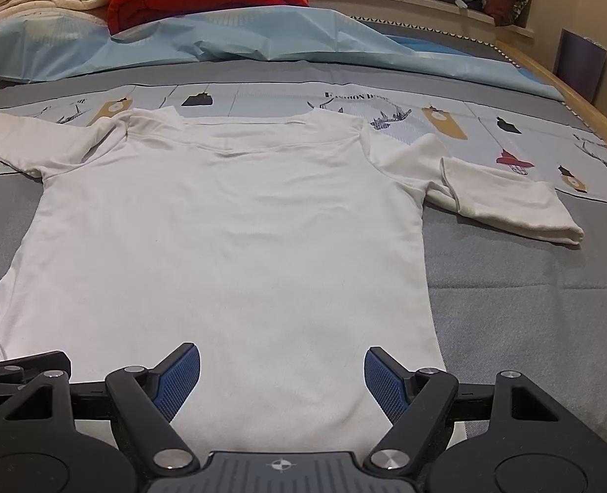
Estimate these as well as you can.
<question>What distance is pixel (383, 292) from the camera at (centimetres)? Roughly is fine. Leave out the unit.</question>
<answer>32</answer>
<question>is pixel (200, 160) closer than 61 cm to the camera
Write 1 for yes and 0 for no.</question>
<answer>1</answer>
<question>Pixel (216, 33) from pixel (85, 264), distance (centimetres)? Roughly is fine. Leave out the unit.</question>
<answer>73</answer>
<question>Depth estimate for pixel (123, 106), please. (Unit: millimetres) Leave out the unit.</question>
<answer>616</answer>
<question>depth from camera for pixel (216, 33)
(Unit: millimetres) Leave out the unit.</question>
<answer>799</answer>
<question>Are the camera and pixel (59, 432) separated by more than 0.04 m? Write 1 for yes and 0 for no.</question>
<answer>1</answer>
